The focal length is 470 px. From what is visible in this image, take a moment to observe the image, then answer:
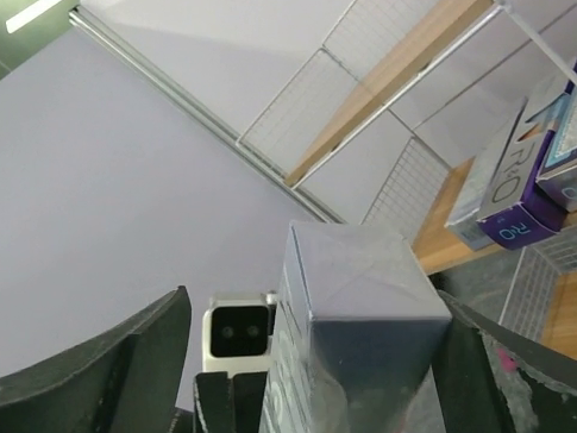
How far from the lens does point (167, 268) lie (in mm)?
927

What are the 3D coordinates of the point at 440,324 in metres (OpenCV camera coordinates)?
(0.038, 0.027, 0.114)

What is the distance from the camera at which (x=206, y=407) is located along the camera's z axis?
0.280 meters

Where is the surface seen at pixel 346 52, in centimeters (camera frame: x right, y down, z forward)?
(8.0, -22.2, 63.7)

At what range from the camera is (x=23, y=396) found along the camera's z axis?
6.9 centimetres

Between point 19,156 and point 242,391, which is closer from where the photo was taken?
point 242,391

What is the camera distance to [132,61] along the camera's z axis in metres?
0.974

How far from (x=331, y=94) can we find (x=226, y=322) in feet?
1.868

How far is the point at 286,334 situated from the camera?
142 mm

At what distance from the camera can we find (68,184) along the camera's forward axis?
2.964ft

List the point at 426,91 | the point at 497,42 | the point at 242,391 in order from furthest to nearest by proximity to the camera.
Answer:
the point at 426,91 > the point at 497,42 > the point at 242,391

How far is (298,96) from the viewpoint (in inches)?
33.60

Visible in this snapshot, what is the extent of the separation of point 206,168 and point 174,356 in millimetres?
913

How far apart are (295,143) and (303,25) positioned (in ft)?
0.952

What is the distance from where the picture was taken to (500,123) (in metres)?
0.545

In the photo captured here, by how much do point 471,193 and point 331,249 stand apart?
0.313m

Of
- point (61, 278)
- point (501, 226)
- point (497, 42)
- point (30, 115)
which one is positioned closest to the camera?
point (501, 226)

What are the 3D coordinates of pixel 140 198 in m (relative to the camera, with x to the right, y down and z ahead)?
(-0.295, -0.036, 0.950)

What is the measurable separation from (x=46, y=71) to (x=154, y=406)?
3.305 ft

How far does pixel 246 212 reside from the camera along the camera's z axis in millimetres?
1027

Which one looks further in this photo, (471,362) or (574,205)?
(574,205)

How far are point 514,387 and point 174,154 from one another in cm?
97.7

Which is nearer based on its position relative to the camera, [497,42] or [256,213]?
[497,42]
